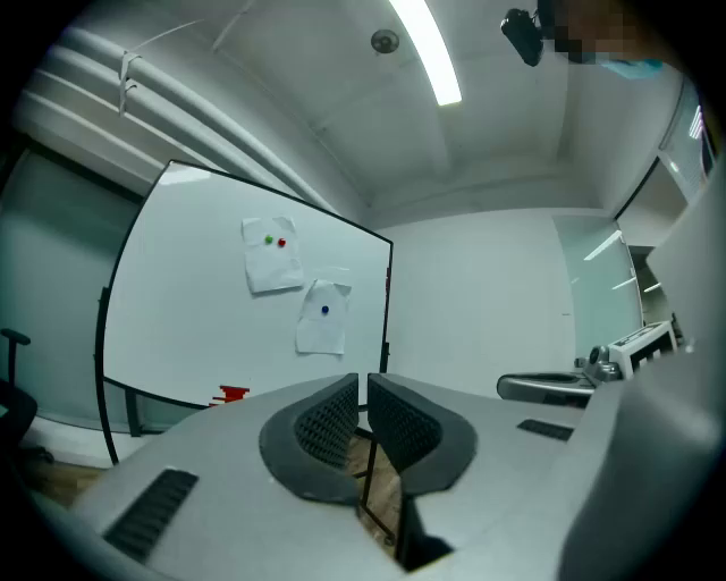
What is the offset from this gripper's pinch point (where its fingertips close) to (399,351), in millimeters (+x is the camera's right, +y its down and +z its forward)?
(353, 572, 1558)

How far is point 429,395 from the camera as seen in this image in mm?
72

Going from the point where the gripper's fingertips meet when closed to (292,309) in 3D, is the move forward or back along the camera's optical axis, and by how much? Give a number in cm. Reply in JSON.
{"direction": "forward", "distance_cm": 50.7}

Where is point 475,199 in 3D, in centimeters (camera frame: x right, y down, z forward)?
(132.7, -108.5, 168.6)

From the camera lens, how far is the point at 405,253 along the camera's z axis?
1.935 m

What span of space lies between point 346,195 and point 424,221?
109.5 centimetres

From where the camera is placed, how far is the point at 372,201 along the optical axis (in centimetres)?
253.6

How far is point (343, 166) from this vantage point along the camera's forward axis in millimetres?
2012

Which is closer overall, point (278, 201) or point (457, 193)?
point (278, 201)

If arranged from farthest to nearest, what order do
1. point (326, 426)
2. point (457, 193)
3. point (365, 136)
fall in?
point (457, 193), point (365, 136), point (326, 426)

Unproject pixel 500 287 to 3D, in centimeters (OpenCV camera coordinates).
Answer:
(124.0, -2.1, 131.5)

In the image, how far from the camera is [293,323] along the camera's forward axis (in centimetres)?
61.0

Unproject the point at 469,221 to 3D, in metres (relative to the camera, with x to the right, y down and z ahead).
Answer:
(1.148, -0.750, 1.634)

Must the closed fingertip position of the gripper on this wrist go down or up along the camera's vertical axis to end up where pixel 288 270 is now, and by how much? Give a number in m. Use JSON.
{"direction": "up", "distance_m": 0.129}

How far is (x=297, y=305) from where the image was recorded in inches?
24.84

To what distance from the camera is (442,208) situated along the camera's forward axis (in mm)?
1884

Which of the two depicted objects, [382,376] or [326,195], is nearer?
[382,376]

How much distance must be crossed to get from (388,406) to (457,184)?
2586mm

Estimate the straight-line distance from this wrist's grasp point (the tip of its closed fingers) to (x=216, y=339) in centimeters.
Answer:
61.7

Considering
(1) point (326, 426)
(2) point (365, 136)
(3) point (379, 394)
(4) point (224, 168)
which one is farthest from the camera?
(2) point (365, 136)

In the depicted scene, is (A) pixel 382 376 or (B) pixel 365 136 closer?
(A) pixel 382 376

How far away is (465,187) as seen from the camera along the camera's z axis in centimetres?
178.7

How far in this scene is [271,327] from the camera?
1.855 ft

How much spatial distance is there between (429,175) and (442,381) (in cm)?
253.4

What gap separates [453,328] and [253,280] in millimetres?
1568

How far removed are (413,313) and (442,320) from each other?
30.3 centimetres

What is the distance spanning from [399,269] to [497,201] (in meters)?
1.416
